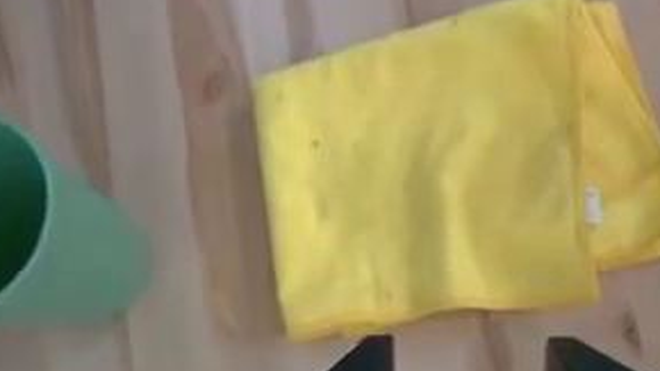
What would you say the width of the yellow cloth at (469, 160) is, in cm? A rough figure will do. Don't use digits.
Twenty-one centimetres

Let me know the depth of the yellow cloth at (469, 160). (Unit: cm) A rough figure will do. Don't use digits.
Thirty-nine centimetres

